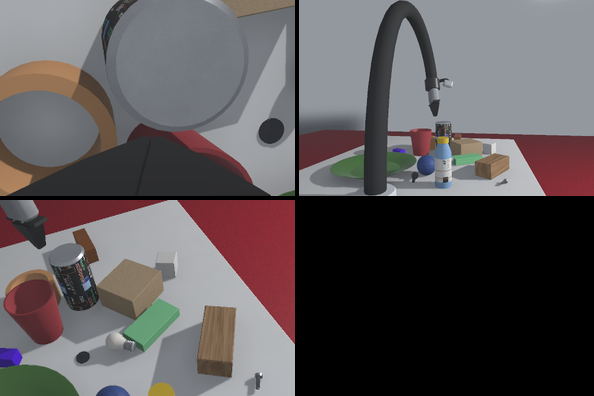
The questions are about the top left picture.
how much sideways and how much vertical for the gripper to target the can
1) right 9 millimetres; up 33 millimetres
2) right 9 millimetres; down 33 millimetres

1

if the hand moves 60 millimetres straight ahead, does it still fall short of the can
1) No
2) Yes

1

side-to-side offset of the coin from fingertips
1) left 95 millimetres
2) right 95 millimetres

2

